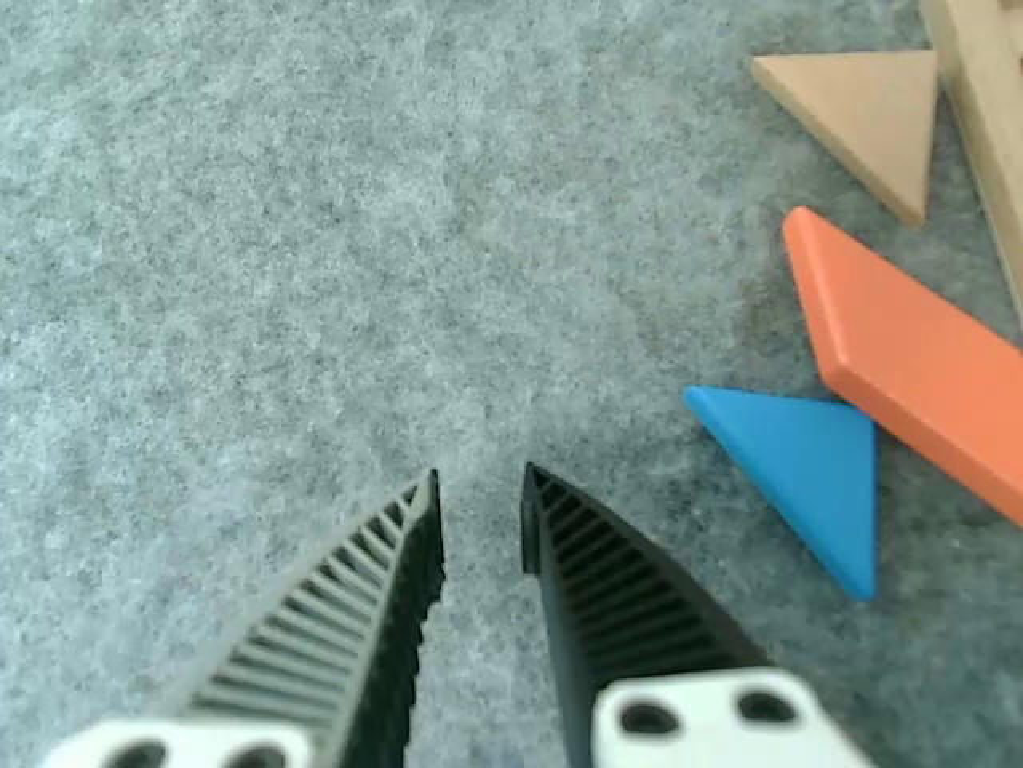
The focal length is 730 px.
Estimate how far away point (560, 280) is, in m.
0.136
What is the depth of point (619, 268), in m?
0.135
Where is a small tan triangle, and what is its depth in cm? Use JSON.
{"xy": [863, 104], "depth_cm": 13.3}
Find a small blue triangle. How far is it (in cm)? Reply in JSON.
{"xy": [806, 479], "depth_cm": 12.1}
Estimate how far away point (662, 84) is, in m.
0.140
